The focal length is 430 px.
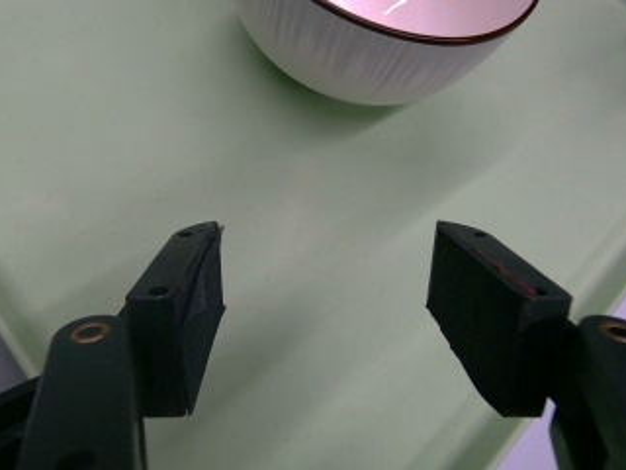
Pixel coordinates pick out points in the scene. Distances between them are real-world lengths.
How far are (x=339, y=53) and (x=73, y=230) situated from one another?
0.106 m

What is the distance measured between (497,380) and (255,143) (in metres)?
0.126

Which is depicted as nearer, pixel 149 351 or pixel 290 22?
pixel 149 351

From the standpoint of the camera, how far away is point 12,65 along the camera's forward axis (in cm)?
15.5

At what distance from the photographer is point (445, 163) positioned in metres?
0.196

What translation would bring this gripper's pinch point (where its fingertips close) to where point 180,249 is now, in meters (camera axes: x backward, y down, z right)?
(0.027, -0.005, -0.030)

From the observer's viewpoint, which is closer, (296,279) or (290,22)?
(290,22)

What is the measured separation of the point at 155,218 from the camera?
150mm

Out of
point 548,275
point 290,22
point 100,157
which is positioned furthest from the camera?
point 548,275

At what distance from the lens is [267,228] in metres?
0.160

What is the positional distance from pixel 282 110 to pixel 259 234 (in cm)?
5.8

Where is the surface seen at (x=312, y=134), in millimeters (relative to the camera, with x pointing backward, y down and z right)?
(-181, -43, -1)

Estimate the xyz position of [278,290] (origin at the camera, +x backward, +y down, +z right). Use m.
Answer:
(-0.153, 0.020, -0.013)

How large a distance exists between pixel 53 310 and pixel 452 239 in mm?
121

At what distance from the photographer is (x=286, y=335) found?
0.148 meters

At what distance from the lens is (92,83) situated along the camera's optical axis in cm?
16.2

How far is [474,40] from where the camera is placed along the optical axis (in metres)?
0.129

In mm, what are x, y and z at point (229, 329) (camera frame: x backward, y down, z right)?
(-143, 32, -28)

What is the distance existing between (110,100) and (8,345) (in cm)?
9.7

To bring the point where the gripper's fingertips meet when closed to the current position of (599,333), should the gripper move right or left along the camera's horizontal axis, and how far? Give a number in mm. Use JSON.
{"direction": "right", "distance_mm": 42}

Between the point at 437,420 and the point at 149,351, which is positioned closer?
the point at 149,351

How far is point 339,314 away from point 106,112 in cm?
11.7

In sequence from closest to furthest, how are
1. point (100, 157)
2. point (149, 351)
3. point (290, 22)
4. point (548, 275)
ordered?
1. point (149, 351)
2. point (290, 22)
3. point (100, 157)
4. point (548, 275)

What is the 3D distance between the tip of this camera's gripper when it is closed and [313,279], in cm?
4.5

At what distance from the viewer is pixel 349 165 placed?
18.1 cm

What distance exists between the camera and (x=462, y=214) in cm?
18.8

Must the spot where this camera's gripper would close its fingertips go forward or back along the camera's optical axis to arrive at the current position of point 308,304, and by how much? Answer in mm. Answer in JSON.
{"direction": "forward", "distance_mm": 40}
